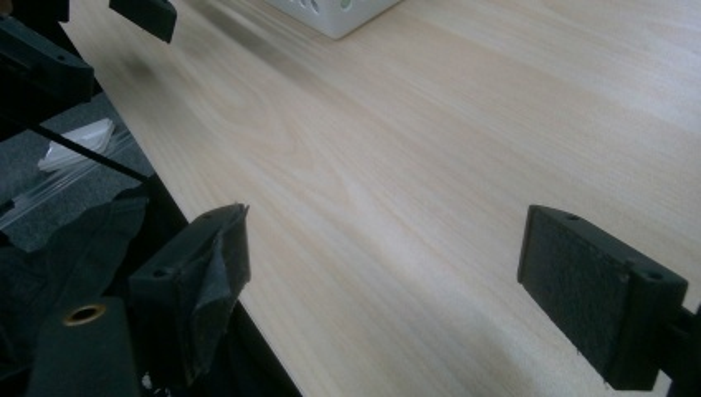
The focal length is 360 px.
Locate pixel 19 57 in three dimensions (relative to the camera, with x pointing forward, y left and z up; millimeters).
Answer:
(162, 149, 64)

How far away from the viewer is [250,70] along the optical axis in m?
0.241

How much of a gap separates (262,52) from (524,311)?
22.5 centimetres

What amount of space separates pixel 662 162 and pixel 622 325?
12.0cm

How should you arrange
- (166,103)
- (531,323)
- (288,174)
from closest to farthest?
(531,323), (288,174), (166,103)

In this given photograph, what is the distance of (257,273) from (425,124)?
0.109m

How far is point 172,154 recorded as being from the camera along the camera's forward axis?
8.14 inches

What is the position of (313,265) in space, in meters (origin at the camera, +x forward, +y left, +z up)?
(0.150, 0.015, -0.028)

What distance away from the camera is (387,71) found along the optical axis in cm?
21.2

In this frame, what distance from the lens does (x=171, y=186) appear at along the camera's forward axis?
19.3 centimetres

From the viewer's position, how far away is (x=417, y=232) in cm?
15.0

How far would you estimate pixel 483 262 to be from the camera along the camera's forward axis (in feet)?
0.450

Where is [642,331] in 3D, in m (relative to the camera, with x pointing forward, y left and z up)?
(0.063, -0.052, -0.024)

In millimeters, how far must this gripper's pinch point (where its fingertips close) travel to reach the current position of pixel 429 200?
52

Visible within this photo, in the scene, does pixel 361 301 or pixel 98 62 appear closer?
pixel 361 301

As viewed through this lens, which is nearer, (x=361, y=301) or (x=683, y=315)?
(x=683, y=315)

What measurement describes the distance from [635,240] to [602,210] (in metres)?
0.015

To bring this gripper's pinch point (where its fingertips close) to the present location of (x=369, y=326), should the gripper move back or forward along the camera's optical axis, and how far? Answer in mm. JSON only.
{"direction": "forward", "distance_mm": 19}

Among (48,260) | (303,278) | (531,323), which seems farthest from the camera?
(48,260)

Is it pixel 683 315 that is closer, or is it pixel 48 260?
pixel 683 315

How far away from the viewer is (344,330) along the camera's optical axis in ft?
0.436

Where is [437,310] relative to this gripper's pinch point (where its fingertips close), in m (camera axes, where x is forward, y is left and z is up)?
(0.018, -0.023, -0.034)

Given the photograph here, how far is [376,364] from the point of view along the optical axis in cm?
12.4

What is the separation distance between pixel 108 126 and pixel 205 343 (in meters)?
1.484

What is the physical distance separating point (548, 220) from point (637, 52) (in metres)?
0.164

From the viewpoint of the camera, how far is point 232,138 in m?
0.205

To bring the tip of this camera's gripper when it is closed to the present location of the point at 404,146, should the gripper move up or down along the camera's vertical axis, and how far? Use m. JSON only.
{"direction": "up", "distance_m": 0.032}
